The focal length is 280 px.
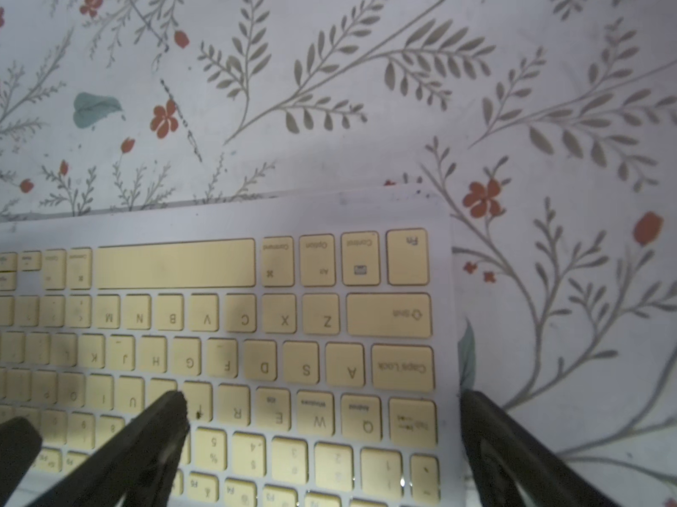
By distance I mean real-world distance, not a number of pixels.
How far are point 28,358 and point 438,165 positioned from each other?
0.21 m

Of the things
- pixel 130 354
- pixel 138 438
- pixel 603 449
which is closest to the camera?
pixel 138 438

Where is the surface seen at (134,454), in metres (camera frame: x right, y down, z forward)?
(-0.051, 0.047, 0.069)

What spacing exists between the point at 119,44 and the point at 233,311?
0.472 ft

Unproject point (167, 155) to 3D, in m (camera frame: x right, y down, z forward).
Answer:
(-0.081, -0.044, 0.130)

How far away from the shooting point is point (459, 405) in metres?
0.10

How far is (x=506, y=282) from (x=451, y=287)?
0.02 metres

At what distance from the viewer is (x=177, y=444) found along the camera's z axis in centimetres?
8.9

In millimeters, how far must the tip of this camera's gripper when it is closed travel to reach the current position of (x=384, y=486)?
32

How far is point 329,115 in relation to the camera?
0.380ft

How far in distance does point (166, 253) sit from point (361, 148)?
0.312 feet

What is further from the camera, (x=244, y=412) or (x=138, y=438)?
(x=244, y=412)

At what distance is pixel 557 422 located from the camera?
0.320 feet

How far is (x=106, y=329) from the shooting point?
124 millimetres

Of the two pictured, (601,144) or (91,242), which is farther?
(91,242)

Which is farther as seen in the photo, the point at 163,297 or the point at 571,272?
the point at 163,297

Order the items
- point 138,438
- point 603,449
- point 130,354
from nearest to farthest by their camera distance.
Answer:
1. point 138,438
2. point 603,449
3. point 130,354

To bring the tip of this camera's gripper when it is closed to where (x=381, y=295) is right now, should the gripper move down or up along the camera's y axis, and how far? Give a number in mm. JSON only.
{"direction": "up", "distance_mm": 35}

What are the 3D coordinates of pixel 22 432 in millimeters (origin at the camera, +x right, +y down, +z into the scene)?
(-115, 61, 98)

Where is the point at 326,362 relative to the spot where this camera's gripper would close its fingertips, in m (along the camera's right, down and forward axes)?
(0.000, -0.012, 0.007)

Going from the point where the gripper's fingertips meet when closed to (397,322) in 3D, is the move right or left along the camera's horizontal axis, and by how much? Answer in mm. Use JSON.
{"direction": "right", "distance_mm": 25}

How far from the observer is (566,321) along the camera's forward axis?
0.10 m

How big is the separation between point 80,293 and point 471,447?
0.17m

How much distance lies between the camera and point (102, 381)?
12.0 cm

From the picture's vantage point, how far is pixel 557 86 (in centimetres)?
10.1

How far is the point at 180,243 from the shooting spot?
122 millimetres

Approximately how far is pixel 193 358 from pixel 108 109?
0.414 ft
